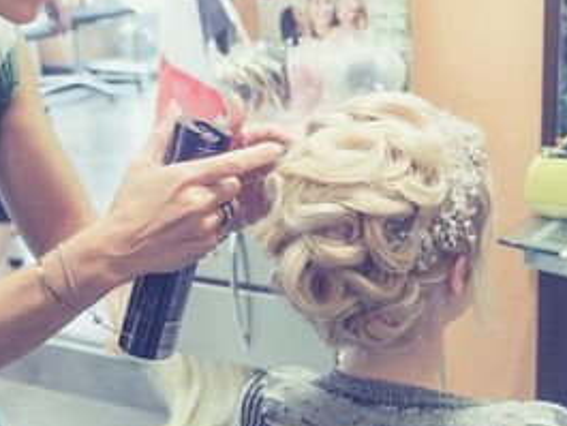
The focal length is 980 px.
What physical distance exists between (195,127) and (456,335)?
1288 mm

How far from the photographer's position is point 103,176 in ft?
12.3

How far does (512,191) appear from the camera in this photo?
1.98 meters

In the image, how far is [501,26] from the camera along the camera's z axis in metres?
1.90

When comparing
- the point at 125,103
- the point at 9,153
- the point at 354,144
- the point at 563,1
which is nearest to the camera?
the point at 354,144

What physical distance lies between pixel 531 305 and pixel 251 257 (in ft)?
2.03

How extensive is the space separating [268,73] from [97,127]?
106 inches

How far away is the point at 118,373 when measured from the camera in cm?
279

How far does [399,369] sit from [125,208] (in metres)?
0.32

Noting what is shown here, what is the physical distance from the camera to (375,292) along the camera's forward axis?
3.12ft

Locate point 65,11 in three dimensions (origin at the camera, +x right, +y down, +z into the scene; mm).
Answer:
(-934, -877, 4482)

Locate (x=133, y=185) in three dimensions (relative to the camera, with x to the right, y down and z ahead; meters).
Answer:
(-0.14, -0.03, 0.96)

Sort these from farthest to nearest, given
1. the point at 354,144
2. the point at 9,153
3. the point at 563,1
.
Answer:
1. the point at 563,1
2. the point at 9,153
3. the point at 354,144

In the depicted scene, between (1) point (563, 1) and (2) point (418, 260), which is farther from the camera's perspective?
(1) point (563, 1)

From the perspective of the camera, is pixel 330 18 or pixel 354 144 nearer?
pixel 354 144

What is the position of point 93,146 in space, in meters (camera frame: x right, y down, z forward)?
(-0.77, -0.27, 4.20)

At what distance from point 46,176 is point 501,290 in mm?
1078

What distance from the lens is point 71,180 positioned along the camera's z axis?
4.43ft

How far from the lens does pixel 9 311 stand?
97cm

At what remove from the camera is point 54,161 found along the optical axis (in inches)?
52.5

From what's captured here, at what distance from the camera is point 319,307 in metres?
0.98

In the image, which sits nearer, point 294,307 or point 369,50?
point 294,307

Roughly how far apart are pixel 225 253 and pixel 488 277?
4.02 ft
